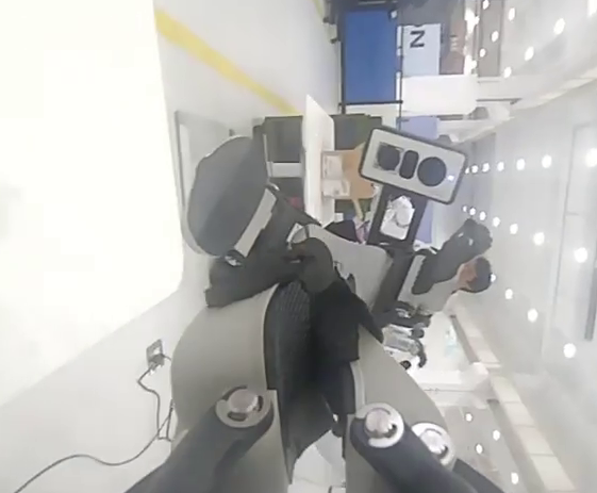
Input: Need depth of the spot at pixel (100, 161) from the camera. [metres]
Output: The camera is 0.52 metres from the spot at pixel (100, 161).
Input: I need to know which of the spot at pixel (524, 216) and the spot at pixel (573, 464) is farther from the camera.
Output: I'd go with the spot at pixel (524, 216).
Input: Which is further off, the spot at pixel (523, 229) or the spot at pixel (155, 367)?
Output: The spot at pixel (523, 229) is the more distant one.
